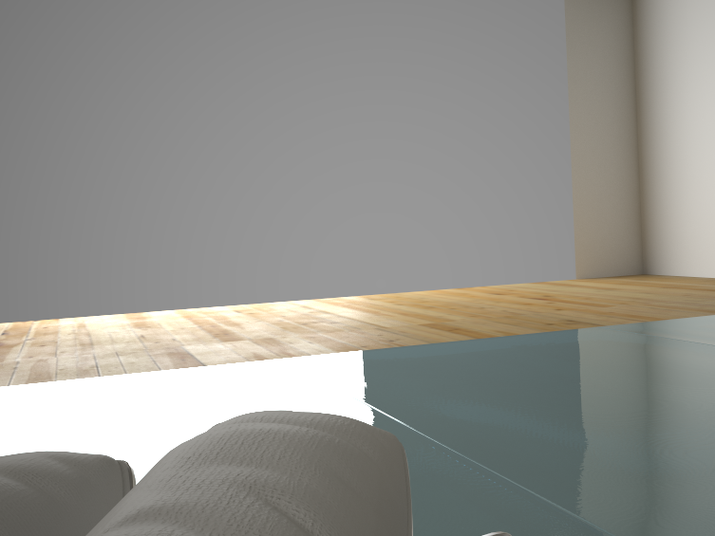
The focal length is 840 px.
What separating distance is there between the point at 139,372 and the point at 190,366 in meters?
0.19

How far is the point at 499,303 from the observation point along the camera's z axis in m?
5.06

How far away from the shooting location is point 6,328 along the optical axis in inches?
197

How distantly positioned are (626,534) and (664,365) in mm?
1518

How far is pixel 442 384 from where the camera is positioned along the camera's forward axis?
2559 mm

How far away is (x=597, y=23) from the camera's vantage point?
6728mm

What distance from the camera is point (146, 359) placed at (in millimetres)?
3438

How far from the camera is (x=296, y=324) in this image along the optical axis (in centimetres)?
442

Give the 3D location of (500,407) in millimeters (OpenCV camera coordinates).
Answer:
(375, 365, 2203)

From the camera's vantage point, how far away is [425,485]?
5.18ft

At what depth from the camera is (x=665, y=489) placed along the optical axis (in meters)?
1.48

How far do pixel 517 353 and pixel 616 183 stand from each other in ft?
13.7

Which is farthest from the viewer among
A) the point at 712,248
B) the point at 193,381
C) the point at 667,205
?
the point at 667,205

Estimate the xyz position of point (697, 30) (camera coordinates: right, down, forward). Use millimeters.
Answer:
(2530, -1766, 6153)

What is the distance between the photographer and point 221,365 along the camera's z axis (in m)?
3.16

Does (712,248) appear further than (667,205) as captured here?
No

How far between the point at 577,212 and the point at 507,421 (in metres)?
4.95

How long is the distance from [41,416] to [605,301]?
3392 mm

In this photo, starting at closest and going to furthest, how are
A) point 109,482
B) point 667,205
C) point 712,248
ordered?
point 109,482 < point 712,248 < point 667,205

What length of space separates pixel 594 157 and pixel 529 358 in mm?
4186

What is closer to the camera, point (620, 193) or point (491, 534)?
point (491, 534)

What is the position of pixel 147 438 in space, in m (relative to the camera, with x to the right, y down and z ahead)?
(-0.51, 0.41, 2.06)

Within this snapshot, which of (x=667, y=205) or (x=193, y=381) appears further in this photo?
(x=667, y=205)
